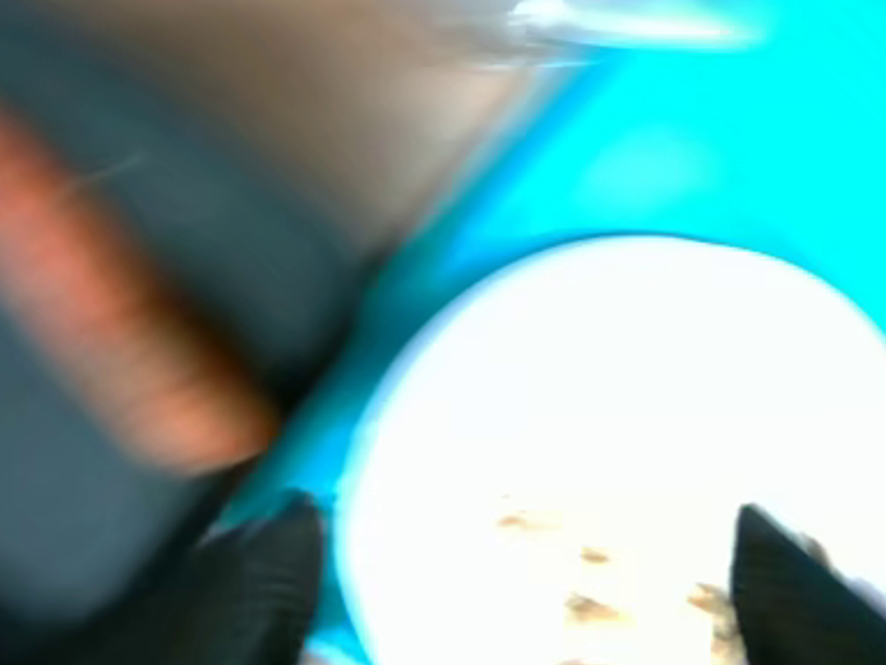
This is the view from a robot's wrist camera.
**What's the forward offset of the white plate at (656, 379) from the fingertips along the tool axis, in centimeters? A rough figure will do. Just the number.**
14

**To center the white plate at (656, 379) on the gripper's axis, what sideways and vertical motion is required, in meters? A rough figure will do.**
right by 0.04, then down by 0.07

